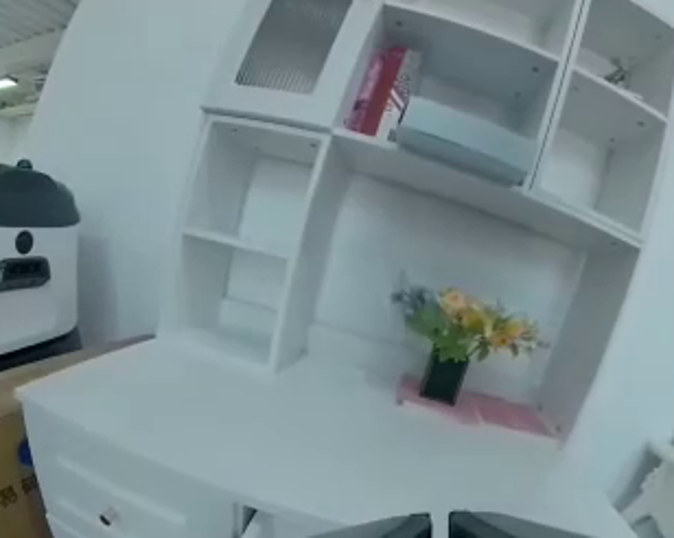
Operator: Estimate how far from the lens the spot at pixel (491, 241) is.
Robot: 82.5 cm
Operator: Give me the depth of the spot at pixel (287, 525).
Robot: 36.3 cm
Operator: depth of the spot at pixel (596, 442)
Robot: 74.1 cm
Operator: Compute the depth of the spot at pixel (309, 206) in camera coordinates.
Robot: 68.4 cm
Operator: Which object, the spot at pixel (222, 370) or the spot at pixel (257, 287), has more distance to the camera?
Robot: the spot at pixel (257, 287)
